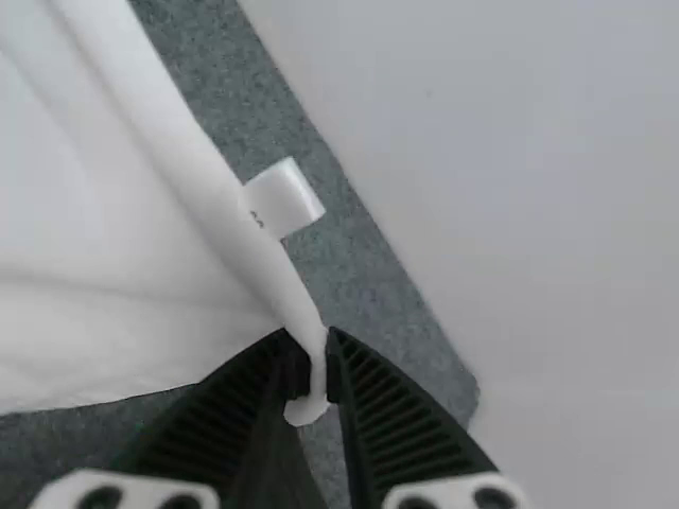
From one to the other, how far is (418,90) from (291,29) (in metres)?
0.155

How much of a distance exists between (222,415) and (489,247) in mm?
474

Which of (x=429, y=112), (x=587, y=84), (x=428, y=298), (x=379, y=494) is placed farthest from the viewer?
(x=428, y=298)

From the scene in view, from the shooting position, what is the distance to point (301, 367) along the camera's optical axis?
122mm

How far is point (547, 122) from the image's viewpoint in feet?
1.401

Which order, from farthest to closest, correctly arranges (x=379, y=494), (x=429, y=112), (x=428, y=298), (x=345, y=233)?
(x=428, y=298) > (x=345, y=233) > (x=429, y=112) > (x=379, y=494)

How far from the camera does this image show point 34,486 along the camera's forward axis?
11.13 inches

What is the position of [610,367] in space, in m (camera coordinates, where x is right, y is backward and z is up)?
(0.291, -0.536, -0.126)

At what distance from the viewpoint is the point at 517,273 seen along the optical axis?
1.737 ft

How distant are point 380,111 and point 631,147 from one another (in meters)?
0.238

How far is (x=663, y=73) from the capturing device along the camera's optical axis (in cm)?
36.4

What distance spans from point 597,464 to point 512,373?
14.3cm

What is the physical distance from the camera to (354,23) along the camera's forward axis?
1.537 ft

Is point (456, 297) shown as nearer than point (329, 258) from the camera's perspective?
No

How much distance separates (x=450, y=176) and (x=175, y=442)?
45.9 centimetres

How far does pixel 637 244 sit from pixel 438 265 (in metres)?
0.211

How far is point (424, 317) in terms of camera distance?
2.092 feet

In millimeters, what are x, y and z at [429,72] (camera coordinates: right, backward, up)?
(75, -458, 174)

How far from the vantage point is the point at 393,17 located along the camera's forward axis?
44.5 centimetres

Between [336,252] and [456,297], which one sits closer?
[336,252]

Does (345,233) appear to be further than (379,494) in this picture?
Yes

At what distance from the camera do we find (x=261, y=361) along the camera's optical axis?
114 mm

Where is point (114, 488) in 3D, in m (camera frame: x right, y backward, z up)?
(-0.035, -0.070, -0.034)
